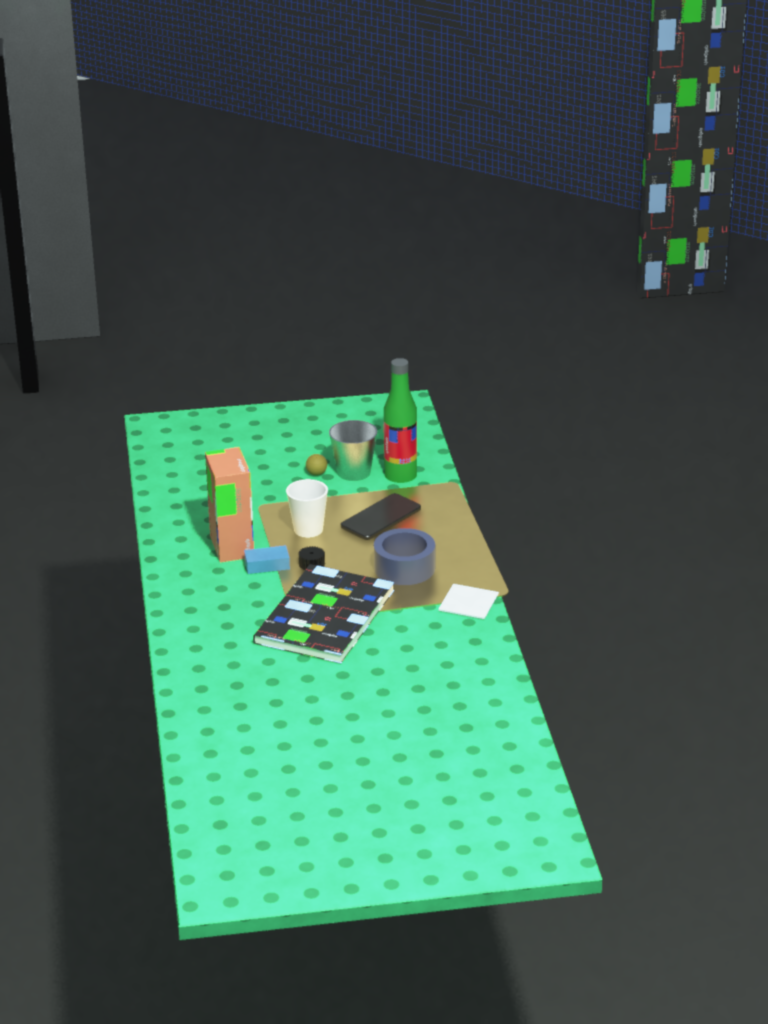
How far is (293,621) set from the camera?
11.770 feet

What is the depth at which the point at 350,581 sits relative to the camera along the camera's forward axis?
12.096ft

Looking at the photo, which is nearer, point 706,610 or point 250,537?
point 250,537

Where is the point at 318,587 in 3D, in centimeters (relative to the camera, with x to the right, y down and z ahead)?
(-10.9, 12.6, 367.2)

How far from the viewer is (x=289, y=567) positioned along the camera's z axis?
3750 millimetres

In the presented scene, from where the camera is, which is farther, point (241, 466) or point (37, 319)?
point (37, 319)

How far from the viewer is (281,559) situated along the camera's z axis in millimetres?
3738

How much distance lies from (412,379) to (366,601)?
7.917 ft

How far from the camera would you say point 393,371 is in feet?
12.798

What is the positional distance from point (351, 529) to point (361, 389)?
2.133 m

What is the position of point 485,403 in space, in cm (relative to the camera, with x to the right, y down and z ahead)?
(27.0, -28.9, 587.1)

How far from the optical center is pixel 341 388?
5.952 m

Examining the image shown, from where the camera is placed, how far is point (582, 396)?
5.898m

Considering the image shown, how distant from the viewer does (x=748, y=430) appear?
573.0cm

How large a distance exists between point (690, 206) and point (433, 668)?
3083 mm

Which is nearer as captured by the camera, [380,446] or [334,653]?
[334,653]

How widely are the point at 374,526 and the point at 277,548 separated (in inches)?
7.48

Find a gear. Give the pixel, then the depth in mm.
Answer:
(311, 557), 3739 mm

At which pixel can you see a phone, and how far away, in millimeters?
[380, 516], 3879 millimeters
